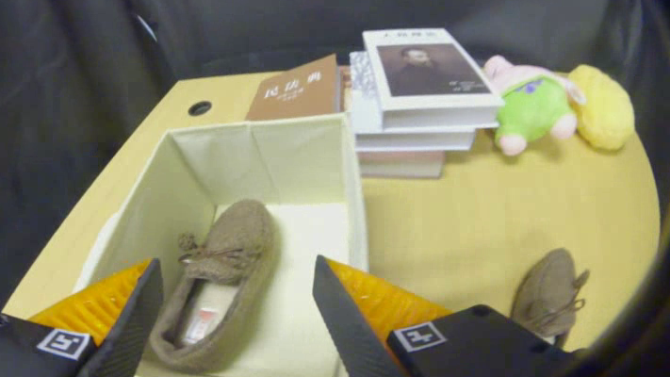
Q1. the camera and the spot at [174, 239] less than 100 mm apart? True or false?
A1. False.

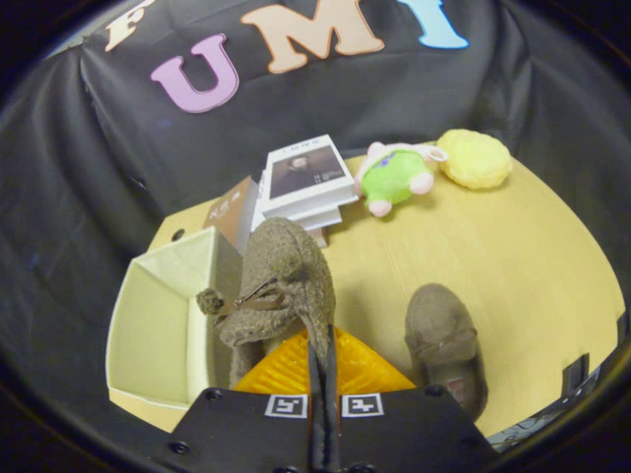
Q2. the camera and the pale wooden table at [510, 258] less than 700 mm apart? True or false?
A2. True.

